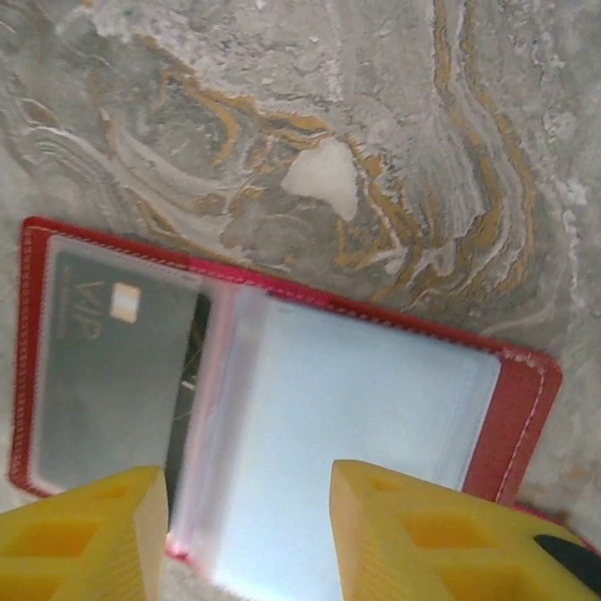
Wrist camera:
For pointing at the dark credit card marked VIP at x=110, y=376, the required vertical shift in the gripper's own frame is down.
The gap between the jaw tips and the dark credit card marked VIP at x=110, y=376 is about 86 mm.
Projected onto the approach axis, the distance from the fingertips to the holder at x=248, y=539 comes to 40 mm.
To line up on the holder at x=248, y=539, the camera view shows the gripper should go down.
